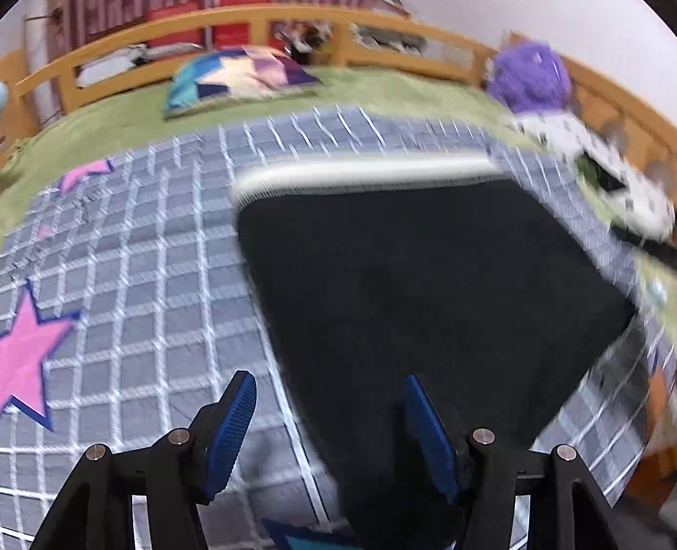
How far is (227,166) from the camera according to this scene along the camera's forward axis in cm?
35.5

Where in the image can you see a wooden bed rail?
(286, 14)

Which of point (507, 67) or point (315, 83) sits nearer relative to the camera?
point (315, 83)

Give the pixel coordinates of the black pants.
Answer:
[425,293]

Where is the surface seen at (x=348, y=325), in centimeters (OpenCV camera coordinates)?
(0.7, 3.4, 20.5)

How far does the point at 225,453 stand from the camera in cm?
7.2

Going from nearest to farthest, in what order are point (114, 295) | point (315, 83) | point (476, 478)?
point (476, 478), point (114, 295), point (315, 83)

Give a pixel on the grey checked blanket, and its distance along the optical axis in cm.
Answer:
[138, 263], 24.6 cm

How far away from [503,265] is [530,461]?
241mm

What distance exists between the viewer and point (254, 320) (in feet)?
0.731

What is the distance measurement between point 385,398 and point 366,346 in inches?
1.49

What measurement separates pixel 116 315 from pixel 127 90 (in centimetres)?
92.0

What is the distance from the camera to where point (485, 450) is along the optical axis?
64mm

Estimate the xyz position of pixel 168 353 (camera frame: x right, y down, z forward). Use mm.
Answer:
(-125, 56, 193)

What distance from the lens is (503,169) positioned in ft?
1.532

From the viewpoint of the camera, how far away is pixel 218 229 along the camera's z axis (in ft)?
0.944

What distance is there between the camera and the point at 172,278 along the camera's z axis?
0.239 metres

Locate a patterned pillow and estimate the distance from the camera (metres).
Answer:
(242, 73), 0.561 metres

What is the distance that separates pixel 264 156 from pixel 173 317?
0.267 meters

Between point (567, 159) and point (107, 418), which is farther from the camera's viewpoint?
point (567, 159)

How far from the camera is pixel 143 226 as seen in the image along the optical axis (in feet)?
0.910
